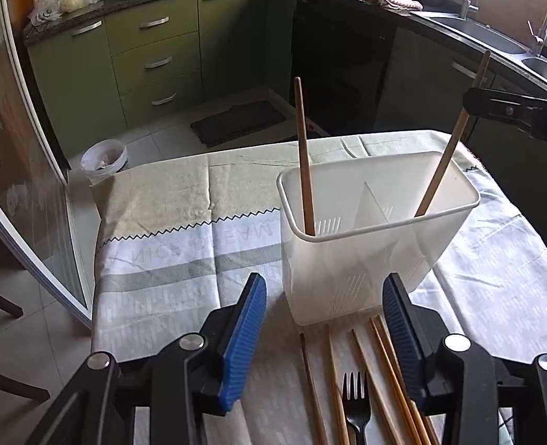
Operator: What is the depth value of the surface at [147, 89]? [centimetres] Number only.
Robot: 148.6
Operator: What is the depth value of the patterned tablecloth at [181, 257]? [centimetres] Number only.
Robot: 36.0
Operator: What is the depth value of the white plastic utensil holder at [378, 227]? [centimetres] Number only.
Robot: 18.8
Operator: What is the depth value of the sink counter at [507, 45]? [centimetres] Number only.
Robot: 84.1
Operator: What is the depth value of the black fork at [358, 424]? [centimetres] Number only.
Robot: 24.0
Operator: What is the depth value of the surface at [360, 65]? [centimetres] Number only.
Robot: 113.4
